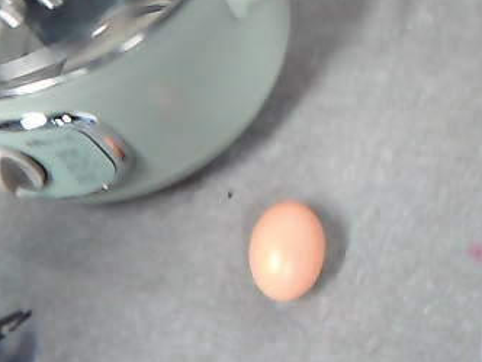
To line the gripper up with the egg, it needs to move 0.6cm to the right.
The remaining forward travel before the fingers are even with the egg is 21.0cm.
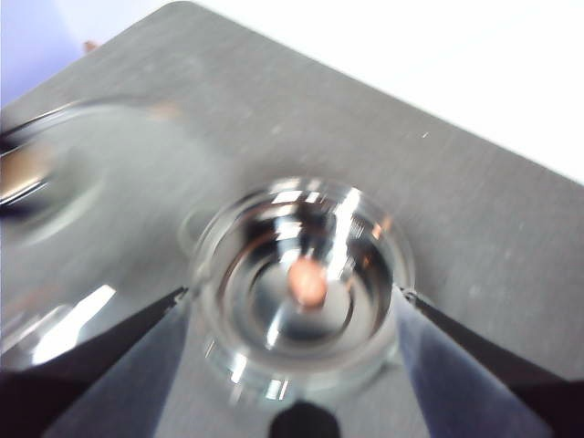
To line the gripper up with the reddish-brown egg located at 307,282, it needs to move 1.2cm to the right.
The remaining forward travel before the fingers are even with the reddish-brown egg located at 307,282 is 32.5cm.
